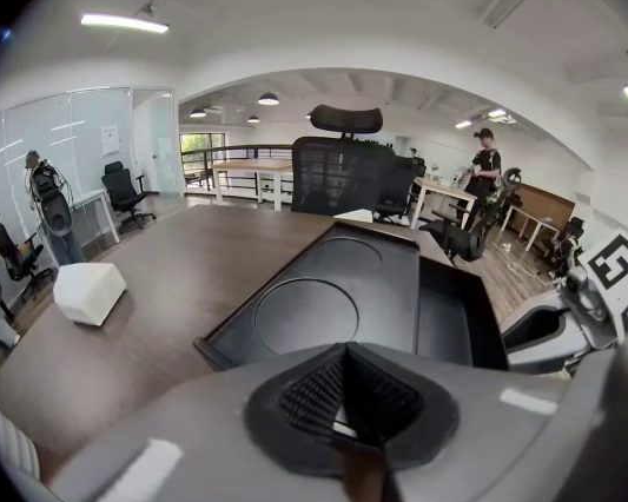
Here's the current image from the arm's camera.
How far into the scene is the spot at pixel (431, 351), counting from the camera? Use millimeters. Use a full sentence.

Along the camera's viewing axis, the spot at pixel (431, 351) is 158mm out.

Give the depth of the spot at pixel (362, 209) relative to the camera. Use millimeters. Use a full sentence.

The camera depth at the spot at pixel (362, 209) is 854mm.

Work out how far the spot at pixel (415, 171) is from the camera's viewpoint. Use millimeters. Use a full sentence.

Measured from the camera, the spot at pixel (415, 171) is 1955mm away.

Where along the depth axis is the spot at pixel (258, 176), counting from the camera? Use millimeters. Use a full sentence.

The distance between the lens and the spot at pixel (258, 176) is 2858mm.

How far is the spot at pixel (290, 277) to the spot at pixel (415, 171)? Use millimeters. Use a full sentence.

Going straight from the spot at pixel (290, 277) to the spot at pixel (415, 171) covers 2453mm.

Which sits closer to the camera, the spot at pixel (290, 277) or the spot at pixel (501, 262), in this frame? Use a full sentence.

In the depth comparison of the spot at pixel (290, 277) and the spot at pixel (501, 262), the closer one is the spot at pixel (290, 277).

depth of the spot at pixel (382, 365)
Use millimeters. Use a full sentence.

From the viewpoint of this photo, the spot at pixel (382, 365) is 72mm away.

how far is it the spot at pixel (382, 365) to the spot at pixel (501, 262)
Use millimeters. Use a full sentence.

The Euclidean distance from the spot at pixel (382, 365) to the spot at pixel (501, 262) measures 3271mm.

